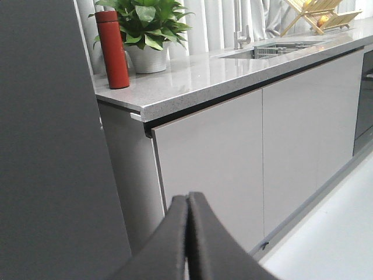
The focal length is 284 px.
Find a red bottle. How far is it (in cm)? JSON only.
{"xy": [112, 49], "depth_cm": 92.4}
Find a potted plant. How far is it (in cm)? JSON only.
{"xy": [145, 26], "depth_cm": 110.7}
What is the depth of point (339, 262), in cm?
128.8
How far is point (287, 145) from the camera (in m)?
1.227
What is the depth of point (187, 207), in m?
0.100
